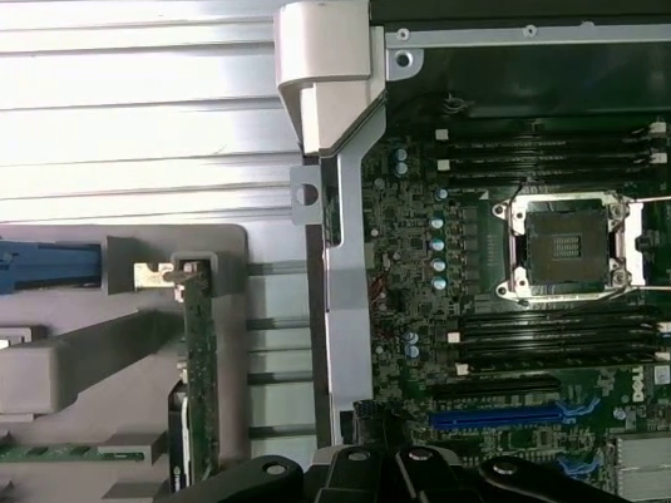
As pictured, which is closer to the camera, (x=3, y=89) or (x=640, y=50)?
(x=640, y=50)

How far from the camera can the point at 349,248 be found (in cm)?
20.4

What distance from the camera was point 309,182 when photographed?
0.205 m

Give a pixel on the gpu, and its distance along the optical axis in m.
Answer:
(198, 378), 0.291 m

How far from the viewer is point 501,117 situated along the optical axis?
0.333 meters

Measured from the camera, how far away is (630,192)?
13.25 inches

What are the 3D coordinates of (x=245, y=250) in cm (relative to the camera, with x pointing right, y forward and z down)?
(-6.4, 35.6, -0.1)

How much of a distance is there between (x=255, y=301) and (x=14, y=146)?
0.206 meters

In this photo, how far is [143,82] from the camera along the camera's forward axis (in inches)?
14.19

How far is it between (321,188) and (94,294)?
23.0 cm

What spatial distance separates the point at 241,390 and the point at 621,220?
29.4cm

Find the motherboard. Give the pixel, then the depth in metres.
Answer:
(547, 334), 0.337 metres

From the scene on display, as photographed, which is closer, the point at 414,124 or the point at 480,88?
the point at 480,88

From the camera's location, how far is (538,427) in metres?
0.339

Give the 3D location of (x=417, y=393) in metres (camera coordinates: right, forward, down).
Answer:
(0.057, 0.340, 0.099)

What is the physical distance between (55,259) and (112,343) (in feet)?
0.181

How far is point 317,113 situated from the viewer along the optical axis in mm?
192

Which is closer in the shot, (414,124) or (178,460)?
(178,460)

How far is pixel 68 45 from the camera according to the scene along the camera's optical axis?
1.189ft
